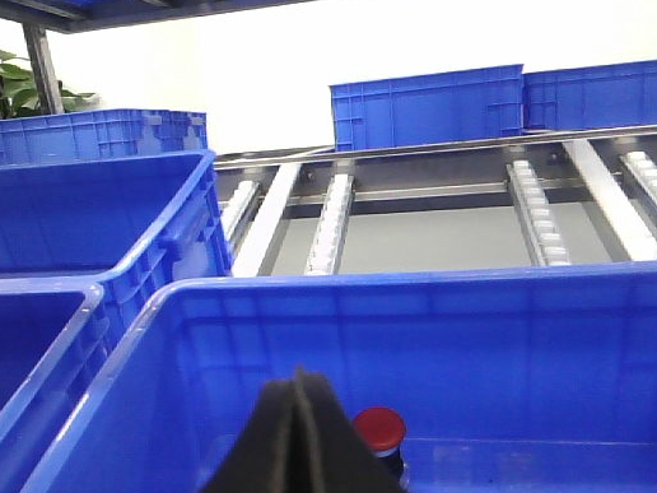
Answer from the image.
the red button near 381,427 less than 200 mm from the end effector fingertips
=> No
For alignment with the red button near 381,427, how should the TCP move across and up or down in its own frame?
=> 66 mm right, then 206 mm down
